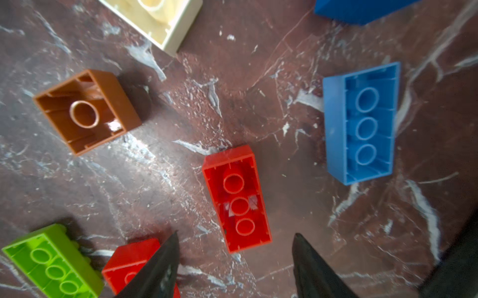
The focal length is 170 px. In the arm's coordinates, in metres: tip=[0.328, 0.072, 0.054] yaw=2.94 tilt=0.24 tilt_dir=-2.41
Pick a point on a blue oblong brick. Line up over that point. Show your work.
Blue oblong brick: pixel (362, 123)
Where the gripper would land: (231, 216)
Gap right in the picture ~ 0.083 m
Gap up in the picture ~ 0.059 m
Picture right, in the arm's axes = (cos(yaw), sin(yaw)) = (cos(2.94), sin(2.94)) = (-0.980, 0.200)
Picture up, in the arm's axes = (-sin(yaw), cos(yaw)) = (-0.200, -0.980)
Move = gap right * picture right + gap up * picture up = 0.083 * (-0.980, 0.200) + 0.059 * (-0.200, -0.980) = (-0.093, -0.041) m
Target = tip + move = (0.328, 0.072) + (-0.093, -0.041) = (0.235, 0.031) m
Distance to move = sqrt((-0.093)**2 + (-0.041)**2) = 0.102 m
Lined up before moving (within 0.02 m)? 0.102 >= 0.02, so no
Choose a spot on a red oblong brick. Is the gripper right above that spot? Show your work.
Red oblong brick: pixel (237, 199)
Where the gripper would land: (231, 216)
Gap right in the picture ~ 0.003 m
Gap up in the picture ~ 0.015 m
Picture right, in the arm's axes = (cos(yaw), sin(yaw)) = (cos(2.94), sin(2.94)) = (-0.980, 0.200)
Picture up, in the arm's axes = (-sin(yaw), cos(yaw)) = (-0.200, -0.980)
Move = gap right * picture right + gap up * picture up = 0.003 * (-0.980, 0.200) + 0.015 * (-0.200, -0.980) = (-0.006, -0.014) m
Target = tip + move = (0.328, 0.072) + (-0.006, -0.014) = (0.322, 0.058) m
Distance to move = sqrt((-0.006)**2 + (-0.014)**2) = 0.015 m
Lined up (within 0.02 m)? 0.015 < 0.02, so yes
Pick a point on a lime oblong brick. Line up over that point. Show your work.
Lime oblong brick: pixel (51, 266)
Where the gripper would land: (231, 216)
Gap right in the picture ~ -0.132 m
Gap up in the picture ~ -0.039 m
Picture right, in the arm's axes = (cos(yaw), sin(yaw)) = (cos(2.94), sin(2.94)) = (-0.980, 0.200)
Picture up, in the arm's axes = (-sin(yaw), cos(yaw)) = (-0.200, -0.980)
Move = gap right * picture right + gap up * picture up = -0.132 * (-0.980, 0.200) + (-0.039) * (-0.200, -0.980) = (0.137, 0.012) m
Target = tip + move = (0.328, 0.072) + (0.137, 0.012) = (0.465, 0.084) m
Distance to move = sqrt(0.137**2 + 0.012**2) = 0.138 m
Lined up before moving (within 0.02 m)? 0.138 >= 0.02, so no
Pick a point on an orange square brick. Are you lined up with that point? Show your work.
Orange square brick: pixel (86, 111)
Where the gripper would land: (231, 216)
Gap right in the picture ~ -0.078 m
Gap up in the picture ~ 0.067 m
Picture right, in the arm's axes = (cos(yaw), sin(yaw)) = (cos(2.94), sin(2.94)) = (-0.980, 0.200)
Picture up, in the arm's axes = (-sin(yaw), cos(yaw)) = (-0.200, -0.980)
Move = gap right * picture right + gap up * picture up = -0.078 * (-0.980, 0.200) + 0.067 * (-0.200, -0.980) = (0.063, -0.081) m
Target = tip + move = (0.328, 0.072) + (0.063, -0.081) = (0.391, -0.009) m
Distance to move = sqrt(0.063**2 + (-0.081)**2) = 0.103 m
Lined up (within 0.02 m)? 0.103 >= 0.02, so no
